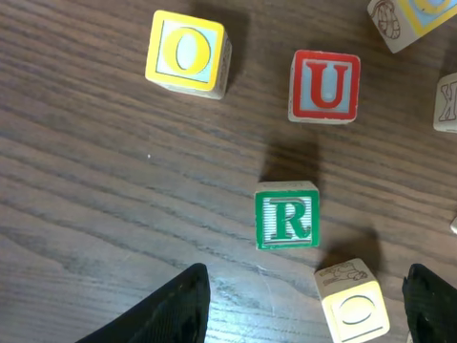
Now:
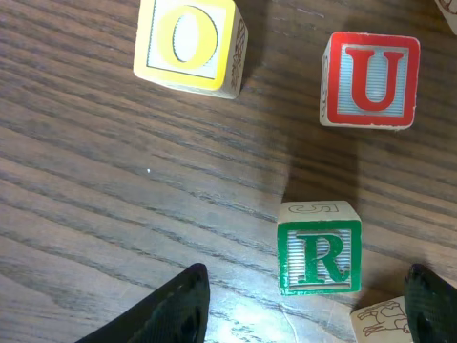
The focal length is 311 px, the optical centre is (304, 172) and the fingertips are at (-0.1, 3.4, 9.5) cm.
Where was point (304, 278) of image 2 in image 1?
[276, 235]
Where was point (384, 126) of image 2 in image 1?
[334, 120]
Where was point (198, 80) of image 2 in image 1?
[195, 83]
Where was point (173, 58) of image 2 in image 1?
[176, 66]
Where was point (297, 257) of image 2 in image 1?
[270, 219]
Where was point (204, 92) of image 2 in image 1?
[198, 93]
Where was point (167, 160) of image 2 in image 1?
[165, 147]
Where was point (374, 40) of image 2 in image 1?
[326, 57]
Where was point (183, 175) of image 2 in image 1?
[178, 160]
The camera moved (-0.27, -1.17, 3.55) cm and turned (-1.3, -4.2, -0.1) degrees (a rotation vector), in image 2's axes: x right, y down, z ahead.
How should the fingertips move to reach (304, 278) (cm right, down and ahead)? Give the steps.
In image 1: (276, 235)
Lens distortion: small
With the camera's turn undone = (276, 235) rotated by (1.3, 4.2, 0.1) degrees = (299, 227)
Parallax in y = 227 - 278 = -51 px
Pixels from centre = 227 - 172 = 55 px
Depth = (focal length × move down - pixels from centre × move ahead) / parallax = (311 × (-1.17) - 55 × 3.55) / (-51) = (-363.87 - 195.25) / (-51) = -559.12 / (-51) = 11.0 cm
Right of the camera = (x - centre x) × depth / focal length = (304 - 304) × 11.0 / 311 = 0.0 cm
Down from the camera = (y - centre y) × depth / focal length = (278 - 172) × 11.0 / 311 = 3.7 cm
Offset = (right, down, depth) - fingertips = (0.0, 3.7, 11.0) - (-0.1, 3.4, 9.5) = (0.1, 0.3, 1.5) cm
Would closing now pinch that exact spot? maybe
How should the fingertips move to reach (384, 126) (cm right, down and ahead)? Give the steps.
In image 1: (334, 120)
Lens distortion: small
With the camera's turn undone = (334, 120) rotated by (1.3, 4.2, 0.1) degrees = (357, 112)
Parallax in x = 357 - 384 = -27 px
Pixels from centre = 357 - 304 = 53 px
Depth = (focal length × move right - pixels from centre × move ahead) / parallax = (311 × (-0.27) - 53 × 3.55) / (-27) = (-83.97 - 188.15) / (-27) = -272.12 / (-27) = 10.1 cm
Right of the camera = (x - centre x) × depth / focal length = (384 - 304) × 10.1 / 311 = 2.6 cm
Down from the camera = (y - centre y) × depth / focal length = (126 - 172) × 10.1 / 311 = -1.5 cm
Offset = (right, down, depth) - fingertips = (2.6, -1.5, 10.1) - (-0.1, 3.4, 9.5) = (2.7, -4.9, 0.6) cm
Would closing now pinch that exact spot? no
